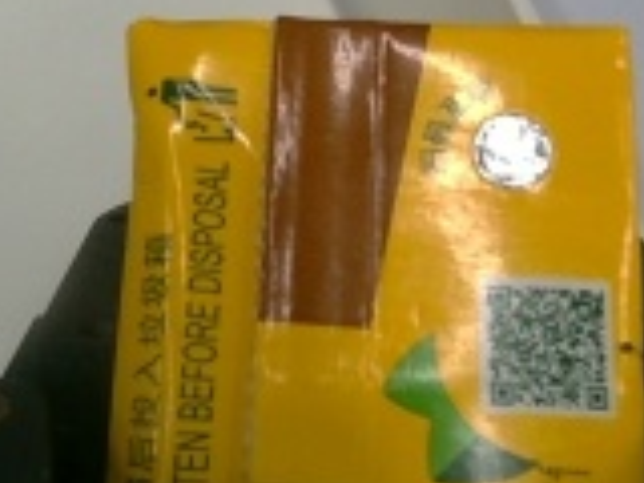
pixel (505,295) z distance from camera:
7.6 cm.
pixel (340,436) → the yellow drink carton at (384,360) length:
0.7 cm.
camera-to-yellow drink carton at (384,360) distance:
7.5 cm.
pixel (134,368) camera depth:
7.7 cm.
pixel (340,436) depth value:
7.4 cm.
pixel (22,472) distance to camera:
6.5 cm.
